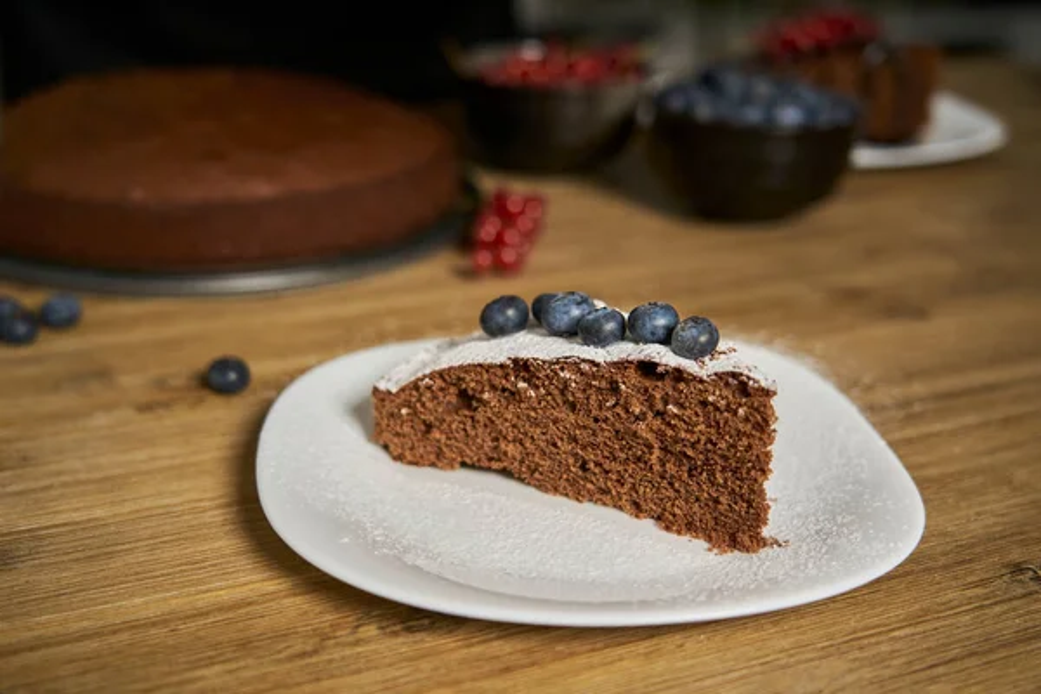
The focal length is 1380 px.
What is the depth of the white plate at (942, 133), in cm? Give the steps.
Edges: (851, 149), (1008, 130)
Real size ≈ 9.7 cm
Apparent size = √((1008 - 851)² + (149 - 130)²) = 158 px
Distance = focal length × real size / apparent size = 1380 × 9.7 / 158 = 84.7 cm
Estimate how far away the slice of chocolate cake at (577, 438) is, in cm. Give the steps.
Edges: (372, 392), (769, 504)
Real size ≈ 13.3 cm
Apparent size = √((769 - 372)² + (504 - 392)²) = 412 px
Distance = focal length × real size / apparent size = 1380 × 13.3 / 412 = 44.5 cm
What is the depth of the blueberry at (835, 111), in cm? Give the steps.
Edges: (817, 110), (860, 110)
Real size ≈ 2.2 cm
Apparent size = 860 - 817 = 43 px
Distance = focal length × real size / apparent size = 1380 × 2.2 / 43 = 70.6 cm
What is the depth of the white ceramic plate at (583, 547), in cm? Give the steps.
Edges: (255, 480), (919, 489)
Real size ≈ 20.2 cm
Apparent size = √((919 - 255)² + (489 - 480)²) = 664 px
Distance = focal length × real size / apparent size = 1380 × 20.2 / 664 = 42.0 cm
